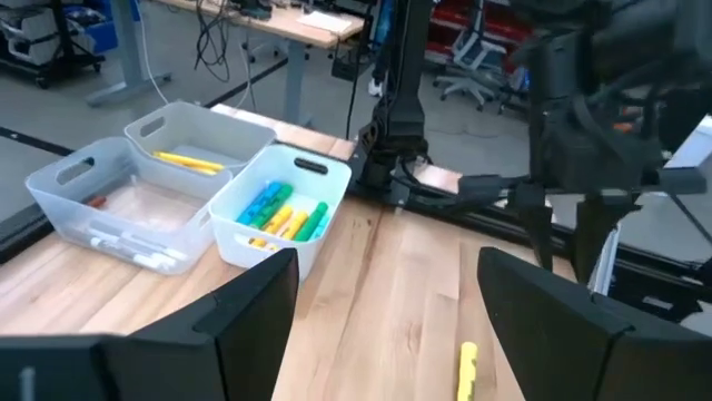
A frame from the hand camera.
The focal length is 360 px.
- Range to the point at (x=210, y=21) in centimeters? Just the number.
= 175
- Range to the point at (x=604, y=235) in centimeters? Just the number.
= 30
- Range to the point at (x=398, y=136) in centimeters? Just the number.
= 55
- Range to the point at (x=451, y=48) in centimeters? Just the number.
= 370
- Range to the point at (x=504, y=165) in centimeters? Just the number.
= 272
